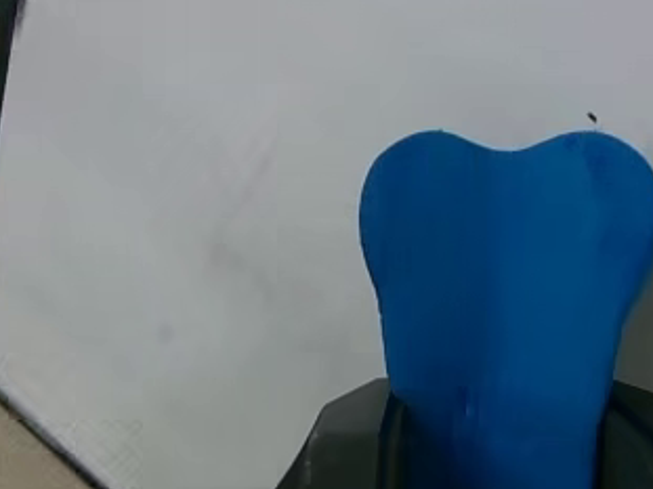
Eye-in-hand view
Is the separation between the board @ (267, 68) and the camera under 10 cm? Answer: No.
